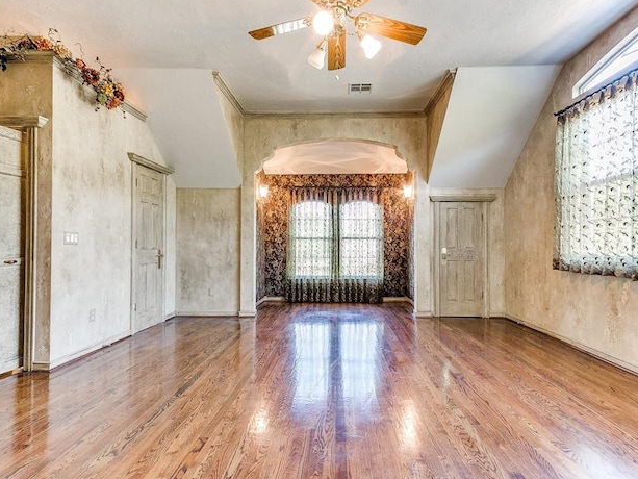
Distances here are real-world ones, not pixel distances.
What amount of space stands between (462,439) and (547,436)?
529 millimetres

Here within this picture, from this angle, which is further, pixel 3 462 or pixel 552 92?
pixel 552 92

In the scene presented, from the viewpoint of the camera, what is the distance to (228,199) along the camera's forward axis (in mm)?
6255

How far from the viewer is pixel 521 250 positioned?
5.55 m

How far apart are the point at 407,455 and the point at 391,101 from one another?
15.9ft

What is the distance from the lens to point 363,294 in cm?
802

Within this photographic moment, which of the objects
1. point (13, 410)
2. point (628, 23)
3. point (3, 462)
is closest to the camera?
point (3, 462)

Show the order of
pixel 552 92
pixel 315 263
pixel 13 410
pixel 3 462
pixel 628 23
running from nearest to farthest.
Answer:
pixel 3 462 < pixel 13 410 < pixel 628 23 < pixel 552 92 < pixel 315 263

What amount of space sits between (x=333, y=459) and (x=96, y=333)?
337 centimetres

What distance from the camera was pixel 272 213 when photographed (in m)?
8.36

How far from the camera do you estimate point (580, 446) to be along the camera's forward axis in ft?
7.15

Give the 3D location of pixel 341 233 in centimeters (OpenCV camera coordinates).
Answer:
(50, -13, 823)

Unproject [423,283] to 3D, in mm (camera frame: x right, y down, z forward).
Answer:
(1690, 717, 6136)

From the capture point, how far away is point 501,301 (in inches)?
242

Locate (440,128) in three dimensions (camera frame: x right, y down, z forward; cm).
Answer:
(174, -158, 537)

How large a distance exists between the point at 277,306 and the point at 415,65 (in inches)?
193

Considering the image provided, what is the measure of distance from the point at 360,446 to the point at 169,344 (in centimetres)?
307

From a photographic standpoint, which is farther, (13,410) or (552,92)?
(552,92)

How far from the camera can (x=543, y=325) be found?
4.95 m

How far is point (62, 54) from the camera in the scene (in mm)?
3562

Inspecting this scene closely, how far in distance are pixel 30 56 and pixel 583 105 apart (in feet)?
18.4

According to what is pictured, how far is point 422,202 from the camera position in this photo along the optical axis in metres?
6.16
